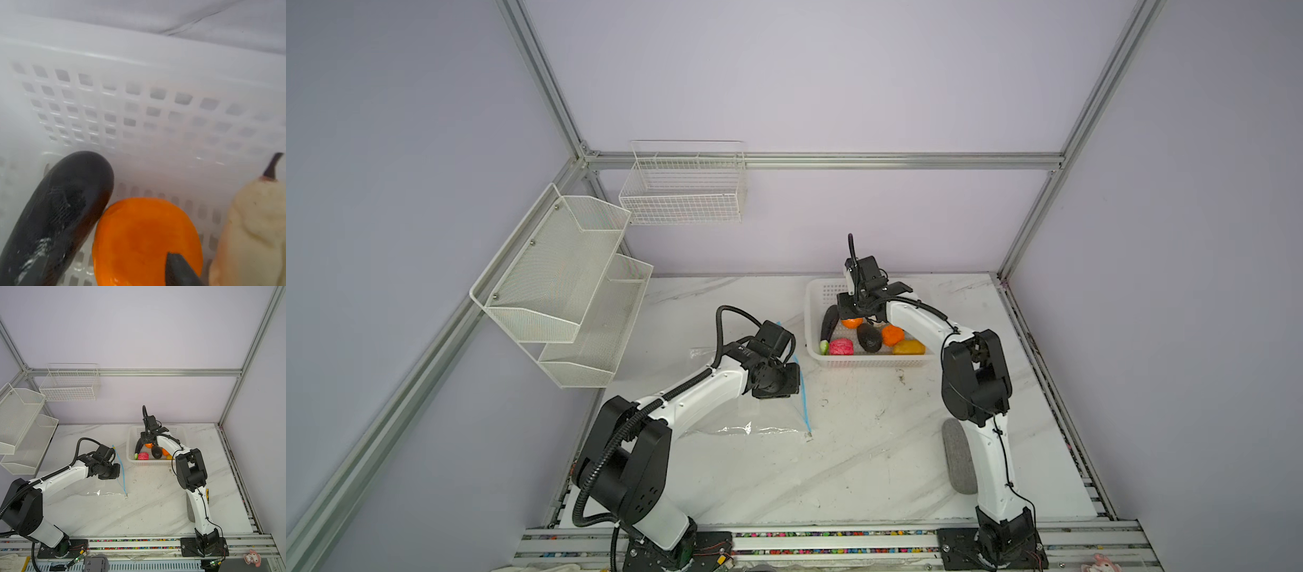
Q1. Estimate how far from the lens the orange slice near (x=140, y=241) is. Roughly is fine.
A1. around 13 centimetres

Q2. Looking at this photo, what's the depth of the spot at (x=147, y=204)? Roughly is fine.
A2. around 14 centimetres

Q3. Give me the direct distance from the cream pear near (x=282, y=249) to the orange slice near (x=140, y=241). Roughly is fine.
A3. around 6 centimetres

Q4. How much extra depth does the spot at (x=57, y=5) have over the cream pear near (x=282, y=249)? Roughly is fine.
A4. around 9 centimetres

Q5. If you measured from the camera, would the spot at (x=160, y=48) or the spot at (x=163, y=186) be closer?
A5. the spot at (x=160, y=48)

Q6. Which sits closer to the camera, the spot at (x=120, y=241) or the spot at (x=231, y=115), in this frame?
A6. the spot at (x=231, y=115)

